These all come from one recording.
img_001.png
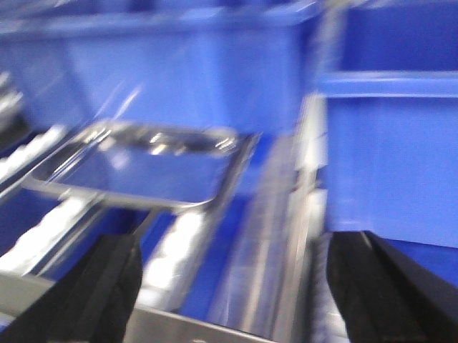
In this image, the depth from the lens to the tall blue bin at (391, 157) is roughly 296 millimetres.
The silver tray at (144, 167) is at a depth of 503 millimetres.
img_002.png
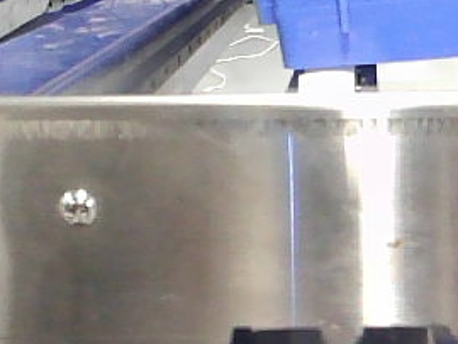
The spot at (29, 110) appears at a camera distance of 189 millimetres.
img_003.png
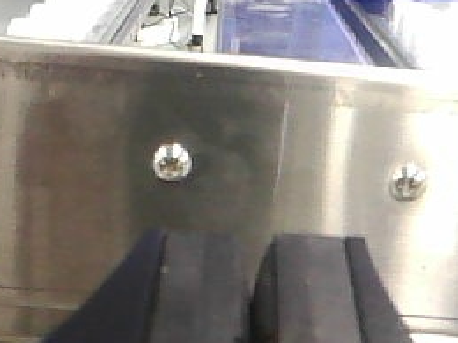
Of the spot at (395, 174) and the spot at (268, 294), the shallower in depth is the spot at (268, 294).
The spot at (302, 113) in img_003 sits 206 millimetres from the camera.
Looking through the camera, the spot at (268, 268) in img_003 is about 104 millimetres away.
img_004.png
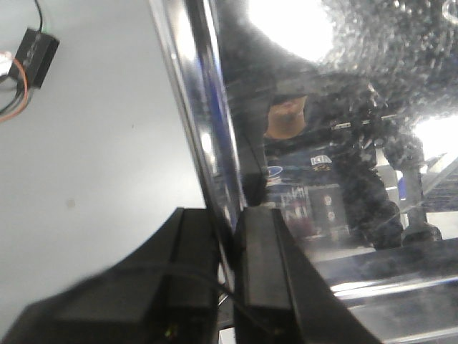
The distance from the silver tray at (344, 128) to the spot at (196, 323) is 123 millimetres.
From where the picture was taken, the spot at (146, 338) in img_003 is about 86 millimetres away.
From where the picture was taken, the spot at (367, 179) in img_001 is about 315 millimetres away.
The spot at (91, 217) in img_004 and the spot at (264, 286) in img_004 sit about 1131 millimetres from each other.
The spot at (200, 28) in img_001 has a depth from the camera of 434 millimetres.
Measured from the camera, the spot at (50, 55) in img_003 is 195 millimetres away.
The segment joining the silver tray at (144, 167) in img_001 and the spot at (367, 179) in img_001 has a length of 307 millimetres.
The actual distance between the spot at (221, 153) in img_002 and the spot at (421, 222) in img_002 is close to 55 millimetres.
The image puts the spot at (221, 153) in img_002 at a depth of 207 millimetres.
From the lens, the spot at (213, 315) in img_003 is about 92 millimetres away.
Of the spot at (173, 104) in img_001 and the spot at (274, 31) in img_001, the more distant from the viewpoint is the spot at (173, 104) in img_001.
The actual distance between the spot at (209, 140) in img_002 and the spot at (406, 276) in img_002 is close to 62 millimetres.
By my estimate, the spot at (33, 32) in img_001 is 503 millimetres from the camera.
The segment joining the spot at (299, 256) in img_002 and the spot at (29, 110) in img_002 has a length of 75 millimetres.
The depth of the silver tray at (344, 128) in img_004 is 168 millimetres.
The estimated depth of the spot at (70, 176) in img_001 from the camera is 485 millimetres.
